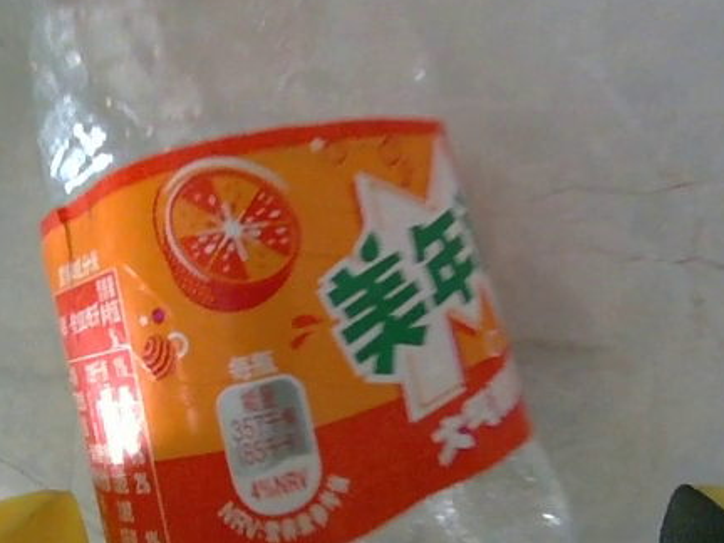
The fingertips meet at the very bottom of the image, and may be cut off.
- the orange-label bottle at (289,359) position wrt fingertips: 9 millimetres to the left / 37 millimetres up / 14 millimetres back
